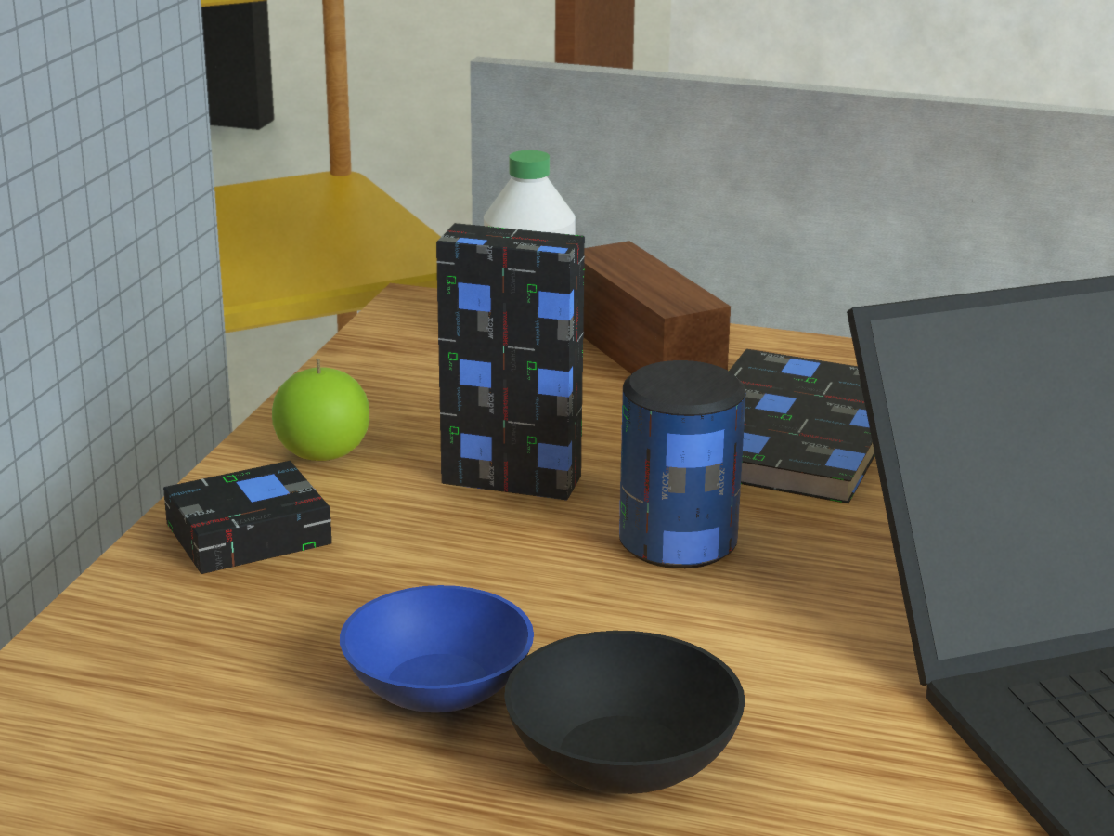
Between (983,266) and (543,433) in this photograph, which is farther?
(983,266)

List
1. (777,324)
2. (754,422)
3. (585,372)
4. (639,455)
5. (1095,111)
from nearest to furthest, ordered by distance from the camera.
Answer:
(639,455)
(754,422)
(585,372)
(1095,111)
(777,324)

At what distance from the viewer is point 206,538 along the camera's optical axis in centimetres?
112.1

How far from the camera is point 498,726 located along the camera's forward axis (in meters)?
0.988

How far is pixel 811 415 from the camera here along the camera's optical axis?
1300mm

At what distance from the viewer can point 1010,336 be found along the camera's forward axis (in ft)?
3.473

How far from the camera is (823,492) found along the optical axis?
1.224 m

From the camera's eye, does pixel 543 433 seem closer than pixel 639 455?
No

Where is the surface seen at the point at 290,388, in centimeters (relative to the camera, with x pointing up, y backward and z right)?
(2.0, -124.5, -17.8)

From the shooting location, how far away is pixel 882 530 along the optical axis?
118.6 centimetres

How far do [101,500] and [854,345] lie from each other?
0.694 metres

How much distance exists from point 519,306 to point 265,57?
318.7 centimetres

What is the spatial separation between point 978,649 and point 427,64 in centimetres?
392.0

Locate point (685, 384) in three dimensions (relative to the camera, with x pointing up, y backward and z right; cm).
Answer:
(2.0, -112.1, 7.7)

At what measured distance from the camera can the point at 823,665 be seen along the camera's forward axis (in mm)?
1044

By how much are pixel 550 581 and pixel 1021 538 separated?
0.278 meters

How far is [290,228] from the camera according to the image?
7.438 feet
